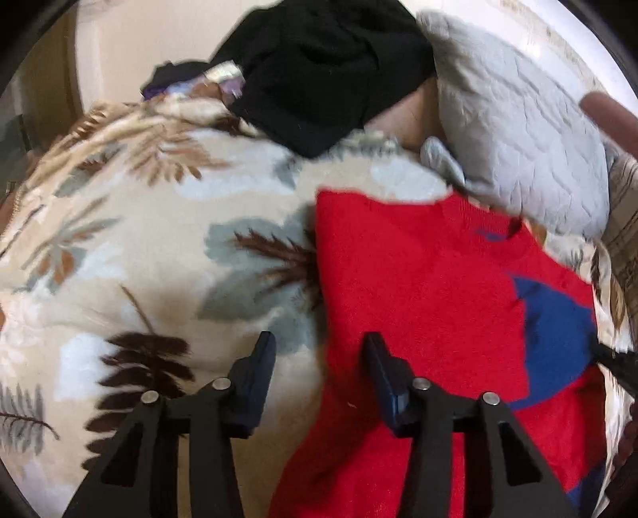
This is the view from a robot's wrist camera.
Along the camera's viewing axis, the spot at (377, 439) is 10.2 centimeters out.
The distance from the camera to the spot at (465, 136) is 24.8 centimeters.
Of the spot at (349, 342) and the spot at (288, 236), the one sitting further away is the spot at (288, 236).
